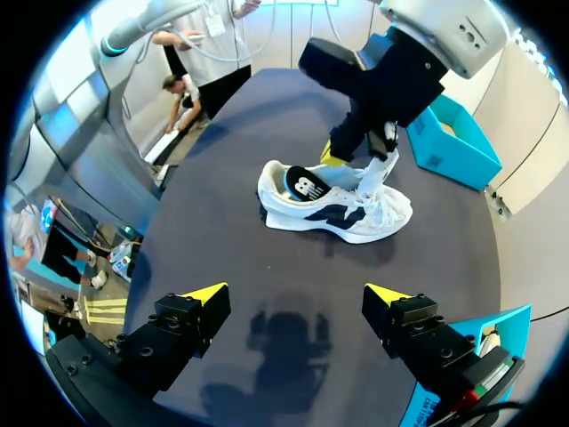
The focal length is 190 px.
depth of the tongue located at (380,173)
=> Approximately 23.3 cm.
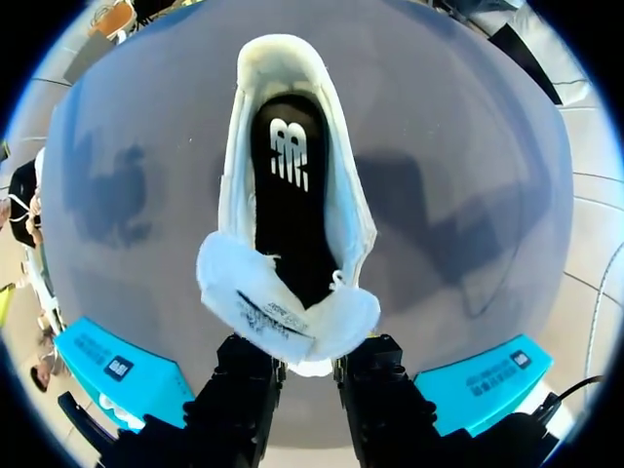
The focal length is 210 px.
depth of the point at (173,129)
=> Approximately 18.0 cm.
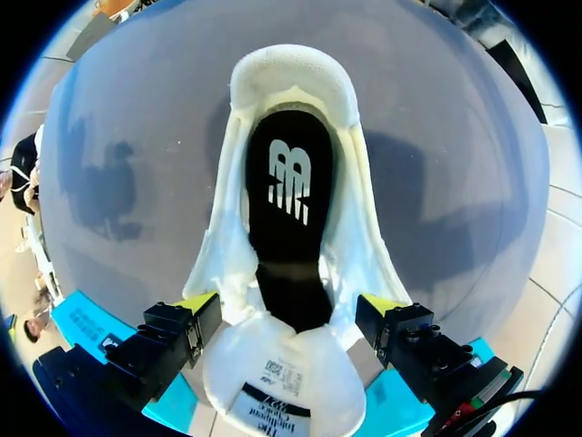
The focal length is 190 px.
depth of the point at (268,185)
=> Approximately 13.3 cm.
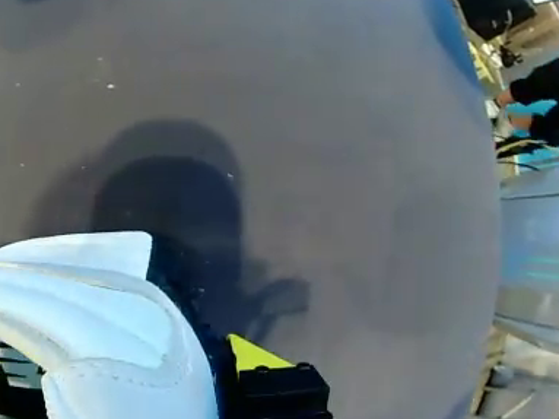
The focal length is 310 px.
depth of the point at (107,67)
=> Approximately 12.8 cm.
